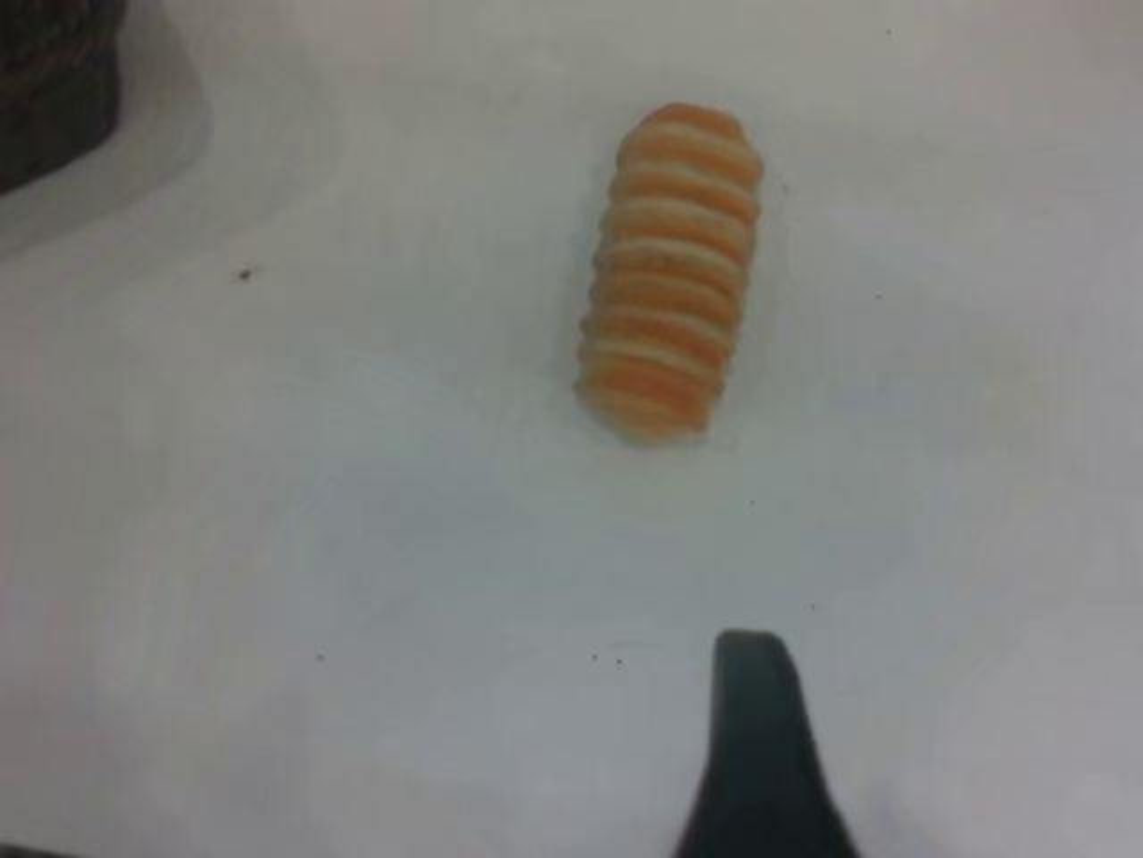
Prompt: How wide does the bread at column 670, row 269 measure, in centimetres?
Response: ~6 centimetres

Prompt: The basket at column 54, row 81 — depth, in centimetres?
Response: ~45 centimetres

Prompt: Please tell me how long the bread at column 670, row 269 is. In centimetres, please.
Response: ~14 centimetres

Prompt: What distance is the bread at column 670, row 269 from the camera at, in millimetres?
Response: ~430 millimetres

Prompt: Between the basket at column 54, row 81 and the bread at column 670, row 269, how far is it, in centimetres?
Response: ~26 centimetres

